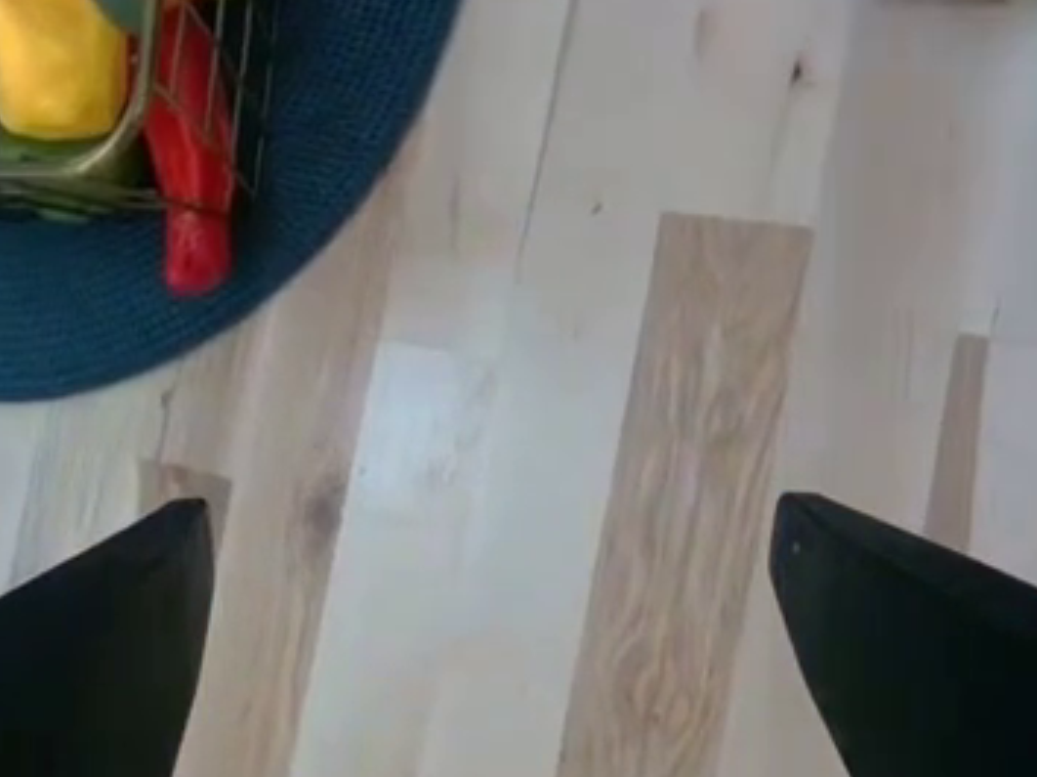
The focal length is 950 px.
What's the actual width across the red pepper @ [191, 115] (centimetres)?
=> The red pepper @ [191, 115]: about 2.7 centimetres.
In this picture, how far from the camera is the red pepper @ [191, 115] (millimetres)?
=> That's 317 millimetres.
